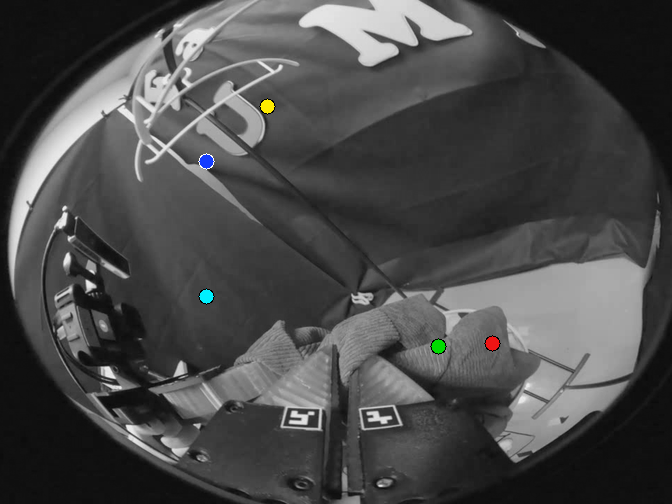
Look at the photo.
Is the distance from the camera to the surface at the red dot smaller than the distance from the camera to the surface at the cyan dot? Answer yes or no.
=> yes
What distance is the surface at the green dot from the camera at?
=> 12 cm
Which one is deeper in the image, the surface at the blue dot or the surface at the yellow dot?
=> the surface at the blue dot
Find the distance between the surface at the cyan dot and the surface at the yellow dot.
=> 81 cm
